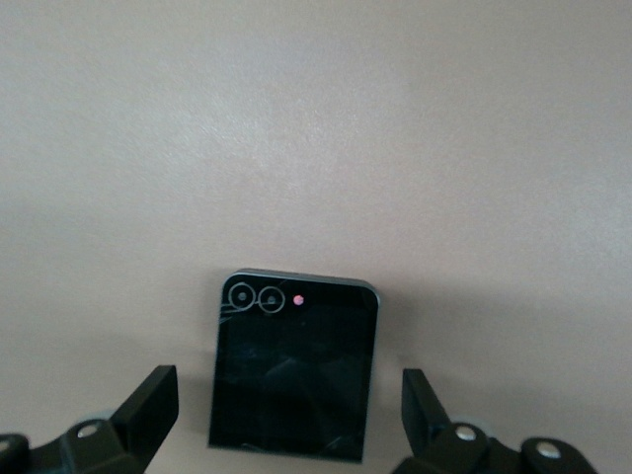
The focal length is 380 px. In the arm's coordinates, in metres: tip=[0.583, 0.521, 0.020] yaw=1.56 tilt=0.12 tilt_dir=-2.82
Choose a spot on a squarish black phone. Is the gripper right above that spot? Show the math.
Squarish black phone: pixel (294, 365)
Spot straight below the gripper: (295, 368)
Error right in the picture ≈ -0.001 m
Error up in the picture ≈ 0.001 m
Picture right, in the arm's axes = (cos(yaw), sin(yaw)) = (cos(1.56), sin(1.56)) = (0.011, 1.000)
Picture up, in the arm's axes = (-sin(yaw), cos(yaw)) = (-1.000, 0.011)
Move = error right × picture right + error up × picture up = -0.001 × (0.011, 1.000) + 0.001 × (-1.000, 0.011) = (-0.001, -0.001) m
New position = tip + move = (0.583, 0.521) + (-0.001, -0.001) = (0.582, 0.520) m
Length of the move = √((-0.001)² + (-0.001)²) = 0.001 m
Lined up (within 0.02 m)? 0.001 < 0.02, so yes
